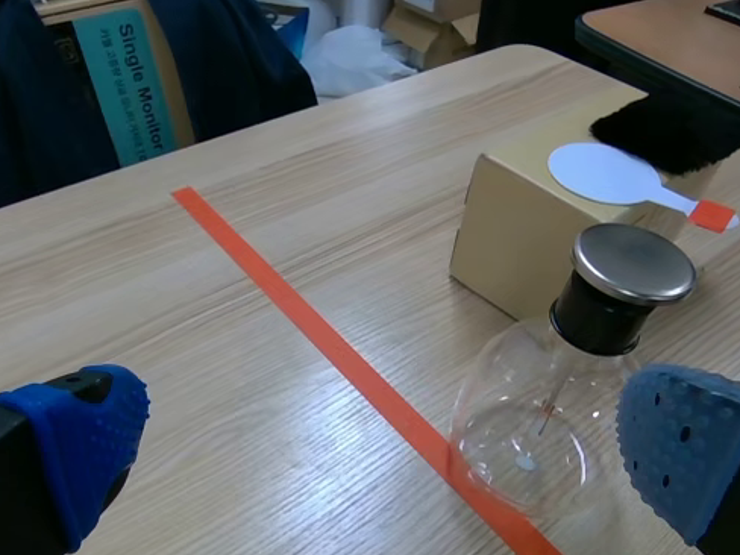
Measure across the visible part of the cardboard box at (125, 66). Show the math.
Real size ~ 9.2 cm
Edge pixels: (84, 88), (167, 44)
Apparent size = sqrt((167 - 84)**2 + (88 - 44)**2) = 94 px
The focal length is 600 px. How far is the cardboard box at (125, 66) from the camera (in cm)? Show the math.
Depth = focal length * real size / apparent size = 600 * 9.2 / 94 = 58.7 cm
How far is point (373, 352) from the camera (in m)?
0.411
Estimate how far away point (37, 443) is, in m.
0.084
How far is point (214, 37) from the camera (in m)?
0.589
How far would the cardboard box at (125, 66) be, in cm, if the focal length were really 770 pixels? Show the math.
Depth = focal length * real size / apparent size = 770 * 9.2 / 94 = 75.4 cm
